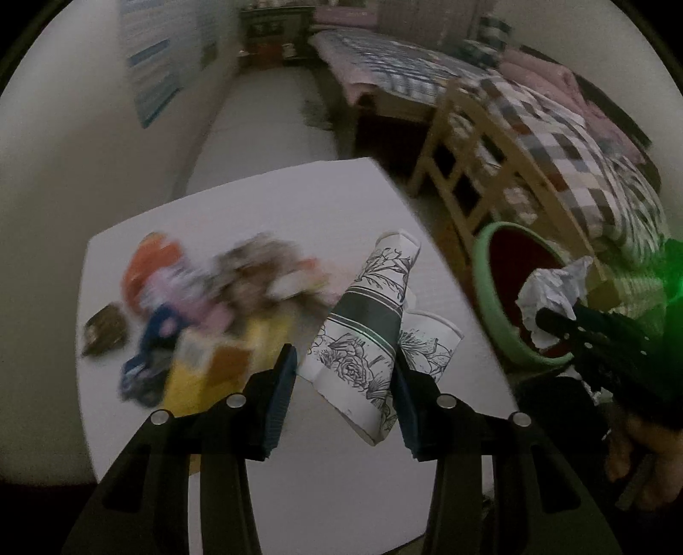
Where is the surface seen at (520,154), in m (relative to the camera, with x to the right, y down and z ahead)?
(0.394, -0.294, 0.427)

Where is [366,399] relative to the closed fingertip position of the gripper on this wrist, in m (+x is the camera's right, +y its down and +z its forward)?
(0.009, 0.005, -0.043)

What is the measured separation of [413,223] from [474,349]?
0.20 meters

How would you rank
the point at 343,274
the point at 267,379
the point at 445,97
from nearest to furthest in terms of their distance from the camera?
the point at 267,379
the point at 343,274
the point at 445,97

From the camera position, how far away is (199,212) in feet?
1.10

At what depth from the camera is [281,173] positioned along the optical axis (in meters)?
0.39

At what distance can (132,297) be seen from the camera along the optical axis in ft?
0.68

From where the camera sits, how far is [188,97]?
0.84 meters

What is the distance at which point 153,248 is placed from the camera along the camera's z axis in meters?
0.23

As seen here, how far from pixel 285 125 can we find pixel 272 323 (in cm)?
140.8

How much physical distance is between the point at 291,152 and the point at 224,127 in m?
0.55

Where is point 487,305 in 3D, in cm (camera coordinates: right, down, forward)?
(17.8, 2.2, 28.5)

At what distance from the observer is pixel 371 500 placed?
19.9 centimetres

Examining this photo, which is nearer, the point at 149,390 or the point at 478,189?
the point at 149,390

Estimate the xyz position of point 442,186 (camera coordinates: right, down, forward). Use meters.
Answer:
(0.339, -0.340, 0.790)

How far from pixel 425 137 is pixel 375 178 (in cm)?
66.5

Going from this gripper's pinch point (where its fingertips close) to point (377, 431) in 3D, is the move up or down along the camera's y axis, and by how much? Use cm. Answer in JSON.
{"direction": "down", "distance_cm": 2.0}

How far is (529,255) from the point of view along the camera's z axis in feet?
1.29

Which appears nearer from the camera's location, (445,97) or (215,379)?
(215,379)

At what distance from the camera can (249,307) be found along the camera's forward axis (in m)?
0.21

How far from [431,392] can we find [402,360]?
0.078ft

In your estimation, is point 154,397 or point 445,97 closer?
point 154,397

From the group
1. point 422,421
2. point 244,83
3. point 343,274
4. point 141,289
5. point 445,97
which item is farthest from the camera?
point 244,83

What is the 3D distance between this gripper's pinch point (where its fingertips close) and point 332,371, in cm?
3.7

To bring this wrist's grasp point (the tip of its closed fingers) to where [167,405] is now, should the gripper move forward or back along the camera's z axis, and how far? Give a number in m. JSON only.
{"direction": "forward", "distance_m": 0.032}

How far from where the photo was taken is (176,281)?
208mm

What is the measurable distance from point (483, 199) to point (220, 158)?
1150mm
